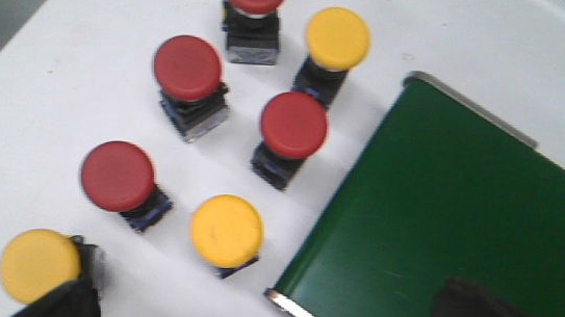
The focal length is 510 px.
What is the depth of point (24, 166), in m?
0.337
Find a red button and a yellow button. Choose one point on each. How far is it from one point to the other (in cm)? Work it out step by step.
Red button: at (118, 172), depth ≈ 26.5 cm
Yellow button: at (42, 258), depth ≈ 25.2 cm
Gap in the image plane ≈ 5.4 cm
Depth gap = 26.5 − 25.2 = 1.3 cm
Distance = √(gap in the image plane² + depth gap²) = √(5.4² + 1.3²) = 5.6 cm
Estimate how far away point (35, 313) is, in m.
0.089
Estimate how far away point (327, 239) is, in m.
0.271
